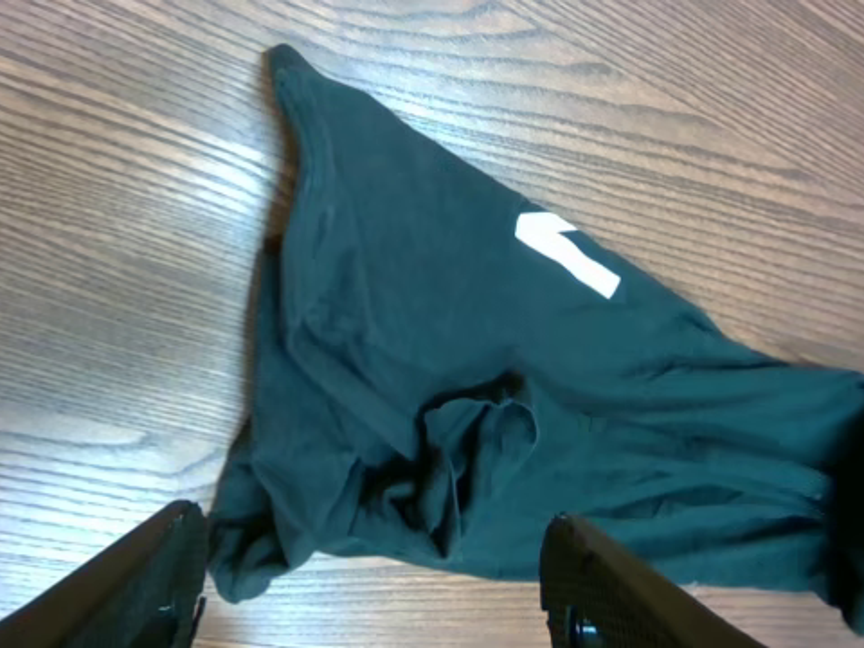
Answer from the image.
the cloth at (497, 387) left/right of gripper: Right.
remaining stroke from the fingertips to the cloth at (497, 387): 24.2 cm.
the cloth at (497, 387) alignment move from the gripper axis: 7.5 cm to the right, 12.4 cm down.
